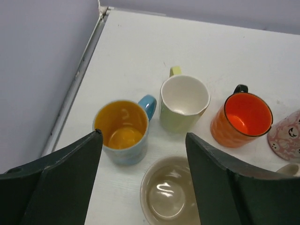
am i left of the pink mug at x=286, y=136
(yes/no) Yes
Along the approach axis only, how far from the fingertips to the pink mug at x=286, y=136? 4.2 inches.
